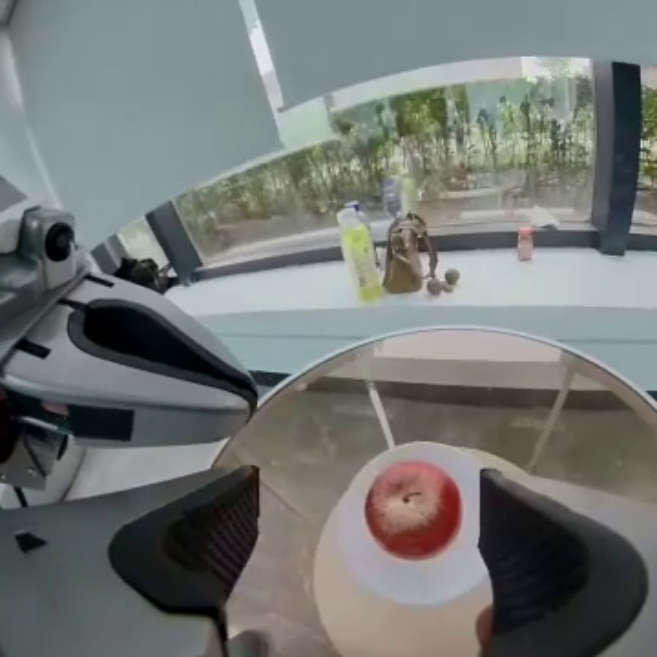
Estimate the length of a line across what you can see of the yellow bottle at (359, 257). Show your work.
Real size ~ 25.1 cm
Edges: (349, 207), (368, 302)
Size in pixels = sqrt((368 - 349)**2 + (302 - 207)**2) = 97 px
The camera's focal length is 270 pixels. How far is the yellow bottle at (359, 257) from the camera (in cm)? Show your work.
Distance from the camera = focal length * real size / size in pixels = 270 * 25.1 / 97 = 69.9 cm
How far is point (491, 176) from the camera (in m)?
0.765
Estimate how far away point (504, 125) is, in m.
0.652
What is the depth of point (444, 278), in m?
0.746
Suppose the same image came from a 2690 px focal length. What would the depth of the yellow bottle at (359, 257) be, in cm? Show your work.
Distance from the camera = focal length * real size / size in pixels = 2690 * 25.1 / 97 = 696.1 cm
